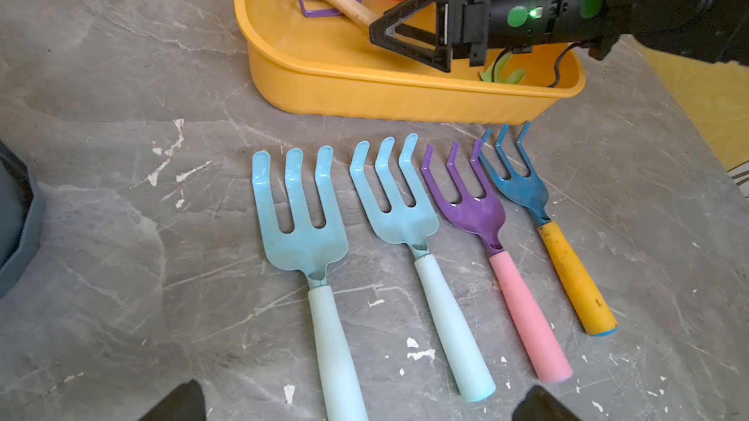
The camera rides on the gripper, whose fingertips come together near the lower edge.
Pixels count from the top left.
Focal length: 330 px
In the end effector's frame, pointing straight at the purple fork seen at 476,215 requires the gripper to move down.
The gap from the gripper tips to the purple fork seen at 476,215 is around 252 millimetres.
